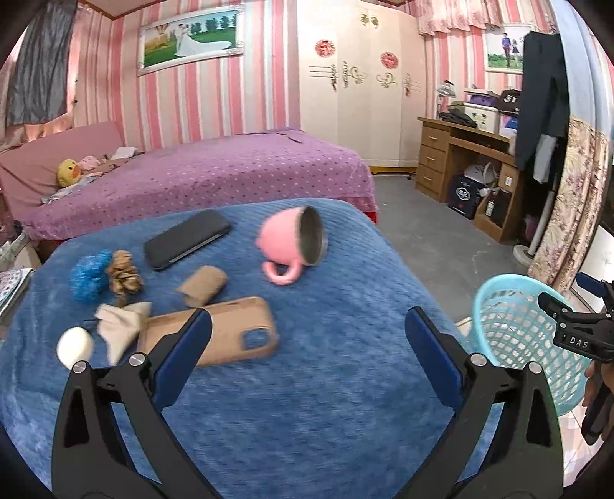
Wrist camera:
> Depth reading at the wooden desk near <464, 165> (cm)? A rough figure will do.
170cm.
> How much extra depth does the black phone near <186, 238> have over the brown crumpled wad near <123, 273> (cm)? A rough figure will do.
10cm.
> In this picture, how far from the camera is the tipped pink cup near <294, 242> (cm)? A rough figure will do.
28cm.
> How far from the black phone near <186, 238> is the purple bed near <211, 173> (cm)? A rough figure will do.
67cm.
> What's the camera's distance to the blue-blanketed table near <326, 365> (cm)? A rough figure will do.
19cm.
